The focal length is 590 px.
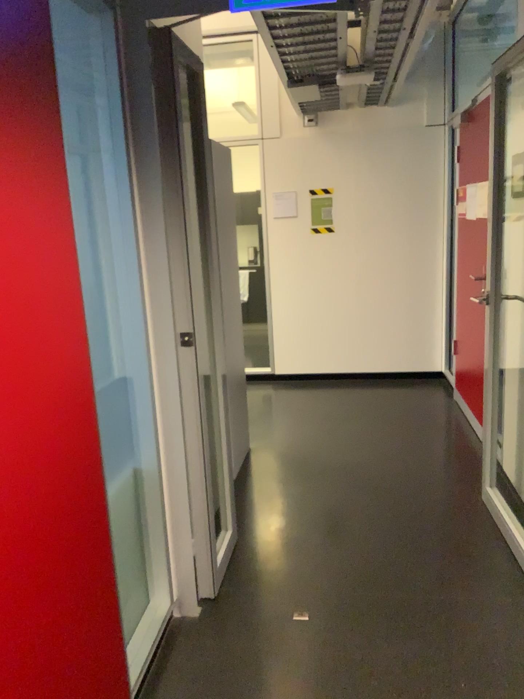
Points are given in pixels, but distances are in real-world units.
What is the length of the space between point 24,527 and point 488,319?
260 cm

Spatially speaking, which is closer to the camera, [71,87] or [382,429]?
[71,87]

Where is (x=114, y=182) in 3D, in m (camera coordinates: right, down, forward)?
(-0.48, -0.52, 1.91)

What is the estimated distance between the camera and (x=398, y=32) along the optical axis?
3.00 meters

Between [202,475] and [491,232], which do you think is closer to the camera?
[202,475]

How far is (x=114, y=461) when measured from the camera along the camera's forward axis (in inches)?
82.8

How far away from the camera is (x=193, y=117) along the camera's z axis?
2.24 meters

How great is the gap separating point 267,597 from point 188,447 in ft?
2.28

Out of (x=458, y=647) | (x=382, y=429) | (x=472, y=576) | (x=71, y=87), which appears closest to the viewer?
(x=71, y=87)

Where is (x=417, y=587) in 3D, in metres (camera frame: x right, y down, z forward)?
(0.62, 0.97, 2.33)

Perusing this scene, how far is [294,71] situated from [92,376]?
2.27 meters

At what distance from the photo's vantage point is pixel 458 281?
3.81 meters

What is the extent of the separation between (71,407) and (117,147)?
917mm

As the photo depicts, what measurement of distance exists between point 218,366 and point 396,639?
128 centimetres

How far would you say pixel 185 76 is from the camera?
214cm

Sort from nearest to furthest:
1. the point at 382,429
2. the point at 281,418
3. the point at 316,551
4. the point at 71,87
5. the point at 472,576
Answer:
the point at 71,87, the point at 472,576, the point at 316,551, the point at 382,429, the point at 281,418

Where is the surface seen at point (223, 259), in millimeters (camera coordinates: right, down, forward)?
(-200, -446, 3168)

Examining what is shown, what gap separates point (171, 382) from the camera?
6.90ft

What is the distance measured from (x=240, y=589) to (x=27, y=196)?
177cm

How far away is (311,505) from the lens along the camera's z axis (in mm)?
3033

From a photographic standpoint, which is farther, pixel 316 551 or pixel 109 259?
pixel 316 551

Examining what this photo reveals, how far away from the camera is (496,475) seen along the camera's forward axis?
2.89 metres

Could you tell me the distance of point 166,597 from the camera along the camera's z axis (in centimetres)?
222
